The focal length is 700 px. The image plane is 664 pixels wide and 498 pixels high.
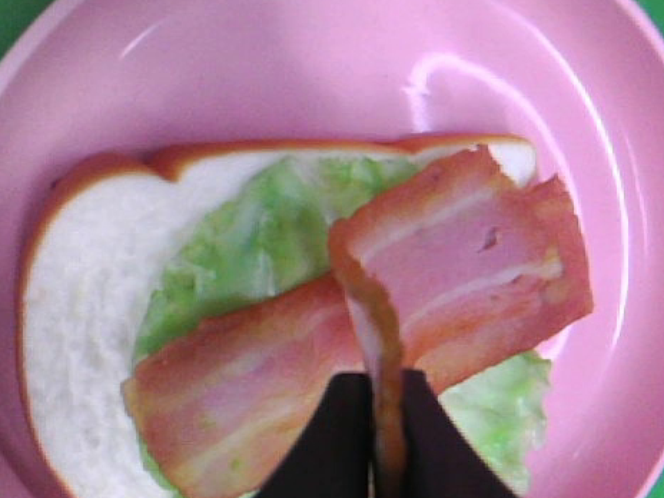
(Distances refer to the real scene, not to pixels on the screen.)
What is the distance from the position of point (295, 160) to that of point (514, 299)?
2.74 inches

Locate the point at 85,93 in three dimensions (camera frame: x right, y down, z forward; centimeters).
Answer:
(-5.6, -3.5, 16.5)

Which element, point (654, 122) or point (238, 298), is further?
point (654, 122)

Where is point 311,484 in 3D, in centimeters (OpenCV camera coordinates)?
(-0.2, 2.7, 8.3)

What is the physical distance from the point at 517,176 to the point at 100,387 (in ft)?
0.391

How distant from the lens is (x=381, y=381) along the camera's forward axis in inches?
4.18

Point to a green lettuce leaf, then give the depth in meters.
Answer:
(248, 245), 0.168 meters

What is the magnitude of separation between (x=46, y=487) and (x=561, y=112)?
0.169 metres

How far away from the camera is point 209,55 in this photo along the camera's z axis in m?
0.176

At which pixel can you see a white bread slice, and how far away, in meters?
(76,309), 0.164 meters

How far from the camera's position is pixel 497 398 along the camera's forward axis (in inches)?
7.74

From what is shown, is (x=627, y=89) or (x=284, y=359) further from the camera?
(x=627, y=89)

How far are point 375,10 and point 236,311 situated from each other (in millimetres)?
86

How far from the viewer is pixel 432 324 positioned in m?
0.180

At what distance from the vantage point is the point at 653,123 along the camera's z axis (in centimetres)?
20.1

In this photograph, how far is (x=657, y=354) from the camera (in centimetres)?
22.0

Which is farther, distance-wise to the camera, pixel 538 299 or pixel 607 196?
pixel 607 196

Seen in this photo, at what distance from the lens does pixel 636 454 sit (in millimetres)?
218

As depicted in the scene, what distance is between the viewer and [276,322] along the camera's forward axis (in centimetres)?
16.7
